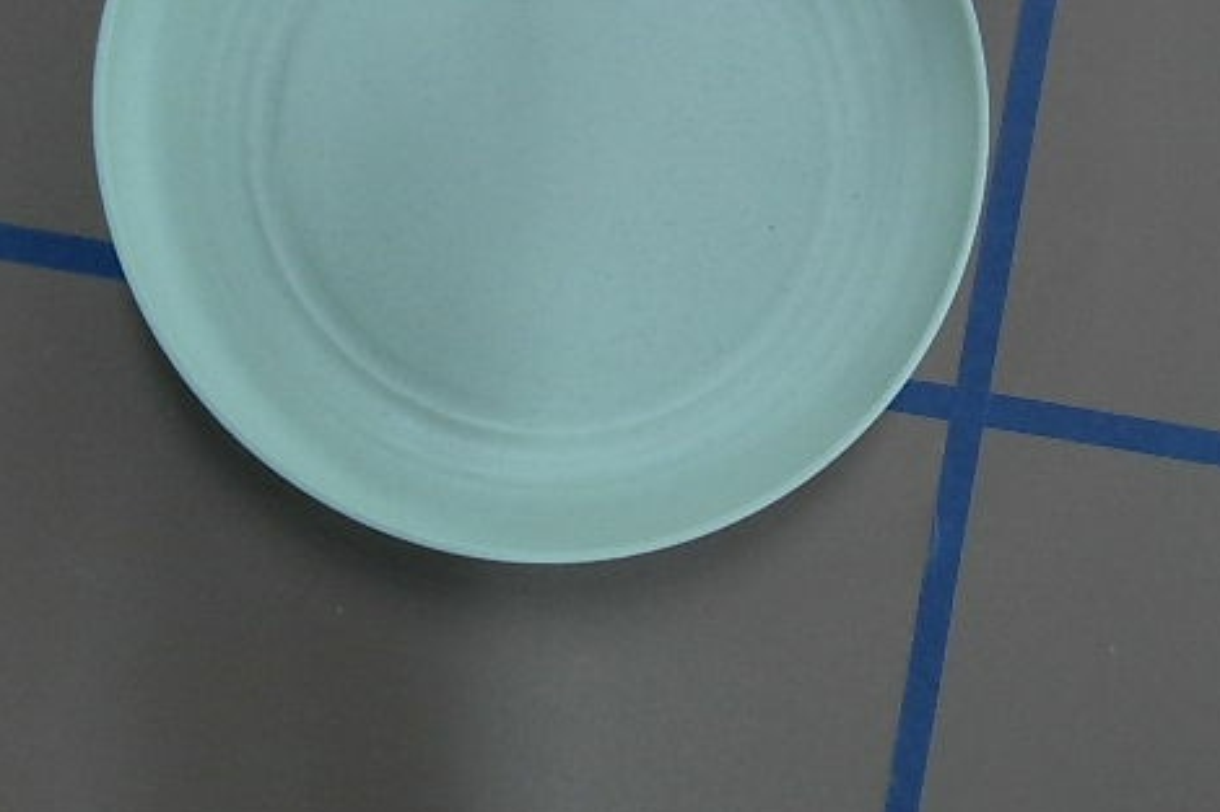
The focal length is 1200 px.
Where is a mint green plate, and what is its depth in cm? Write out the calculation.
Location: (543, 79)
Edge pixels: (99, 154), (982, 154)
Size in the image = 982 - 99 = 883 px
Real size ≈ 22.3 cm
Depth = focal length · real size / size in the image = 1200 · 22.3 / 883 = 30.3 cm
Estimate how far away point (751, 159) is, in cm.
32.3
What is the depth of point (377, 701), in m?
0.323
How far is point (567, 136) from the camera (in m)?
0.319
